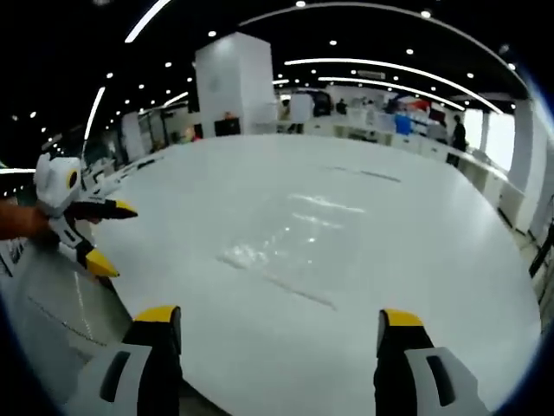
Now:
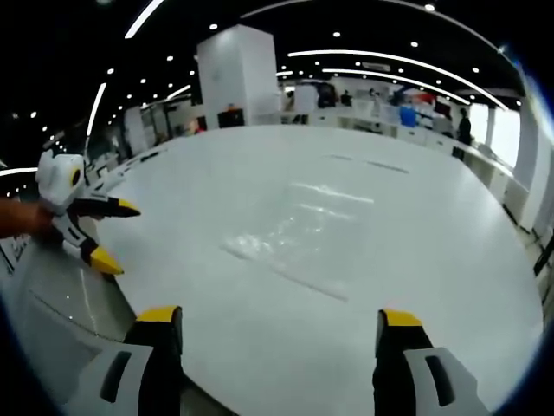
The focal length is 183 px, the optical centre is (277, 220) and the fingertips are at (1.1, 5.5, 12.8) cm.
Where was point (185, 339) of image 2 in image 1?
[182, 343]
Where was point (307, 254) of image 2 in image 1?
[301, 264]
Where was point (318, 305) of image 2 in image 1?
[313, 313]
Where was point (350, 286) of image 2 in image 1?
[343, 294]
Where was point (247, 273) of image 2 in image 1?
[242, 282]
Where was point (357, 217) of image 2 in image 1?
[350, 226]
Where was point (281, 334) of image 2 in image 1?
[277, 341]
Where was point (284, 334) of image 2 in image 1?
[279, 341]
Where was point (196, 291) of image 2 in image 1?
[192, 297]
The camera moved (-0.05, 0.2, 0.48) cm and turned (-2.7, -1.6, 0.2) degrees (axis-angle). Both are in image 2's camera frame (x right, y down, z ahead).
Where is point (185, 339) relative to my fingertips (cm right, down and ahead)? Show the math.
Match in image 1: (182, 343)
Lens distortion: too large to triangulate
Estimated depth ≈ 13.5 cm
Right of the camera ≈ -8.9 cm
Down from the camera ≈ 11.6 cm
Offset = (right, down, depth) − fingertips = (-8.9, 11.6, 13.5) − (1.1, 5.5, 12.8) = (-10.0, 6.1, 0.7) cm
Is that point where the fingertips would close? no
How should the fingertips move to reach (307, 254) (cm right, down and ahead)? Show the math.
Match in image 1: (301, 264)
Lens distortion: small
With the camera's turn undone = (301, 264) rotated by (2.7, 1.6, -0.2) degrees = (306, 255)
Disparity in x = 306 − 307 = -1 px, too small to triangulate
Estimated depth ≈ 21.8 cm
Right of the camera = (x − centre x) × depth / focal length = (307 − 277) × 21.8 / 183 = 3.6 cm
Down from the camera = (y − centre y) × depth / focal length = (254 − 220) × 21.8 / 183 = 4.1 cm
Offset = (right, down, depth) − fingertips = (3.6, 4.1, 21.8) − (1.1, 5.5, 12.8) = (2.5, -1.4, 9.0) cm
Is that point where the fingertips would close? no
